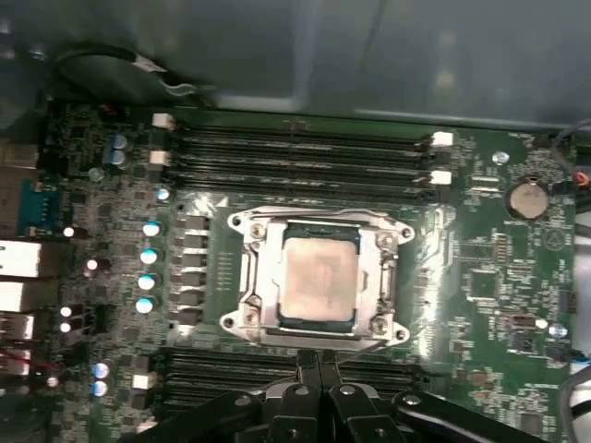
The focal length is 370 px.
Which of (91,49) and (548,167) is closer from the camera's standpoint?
(91,49)

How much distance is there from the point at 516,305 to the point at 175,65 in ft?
0.712

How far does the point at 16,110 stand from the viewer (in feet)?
0.511

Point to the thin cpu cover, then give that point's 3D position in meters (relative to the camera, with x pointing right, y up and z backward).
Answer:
(319, 226), at (0.014, -0.001, -0.202)

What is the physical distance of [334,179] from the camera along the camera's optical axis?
20.4cm

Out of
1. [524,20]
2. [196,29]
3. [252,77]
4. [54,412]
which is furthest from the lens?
[54,412]

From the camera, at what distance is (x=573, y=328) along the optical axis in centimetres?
21.3

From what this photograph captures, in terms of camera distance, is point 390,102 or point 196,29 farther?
point 390,102

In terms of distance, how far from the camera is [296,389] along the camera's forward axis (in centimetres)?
11.6

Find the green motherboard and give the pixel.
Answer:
(480, 277)

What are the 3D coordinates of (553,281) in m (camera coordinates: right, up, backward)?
(0.145, -0.031, -0.202)

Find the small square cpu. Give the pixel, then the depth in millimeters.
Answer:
(319, 281), 194 millimeters

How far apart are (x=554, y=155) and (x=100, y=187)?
24.9cm

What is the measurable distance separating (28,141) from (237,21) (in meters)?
0.136

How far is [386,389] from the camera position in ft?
0.634

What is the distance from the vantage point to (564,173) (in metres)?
0.205

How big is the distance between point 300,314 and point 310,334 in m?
0.013

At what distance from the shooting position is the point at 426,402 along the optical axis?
0.348ft

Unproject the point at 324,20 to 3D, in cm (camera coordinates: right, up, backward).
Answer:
(1.1, 7.0, -12.5)

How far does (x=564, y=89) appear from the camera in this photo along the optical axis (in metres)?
0.160
